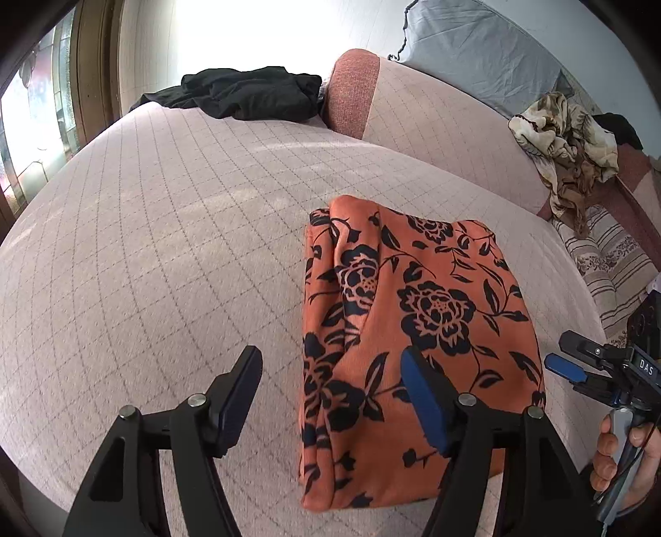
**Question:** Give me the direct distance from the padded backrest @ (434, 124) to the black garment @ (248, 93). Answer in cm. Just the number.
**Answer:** 41.9

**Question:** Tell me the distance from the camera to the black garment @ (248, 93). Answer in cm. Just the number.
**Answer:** 36.6

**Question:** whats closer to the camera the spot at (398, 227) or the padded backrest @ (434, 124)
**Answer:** spot at (398, 227)

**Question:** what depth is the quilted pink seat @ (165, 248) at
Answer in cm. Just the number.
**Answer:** 20.8

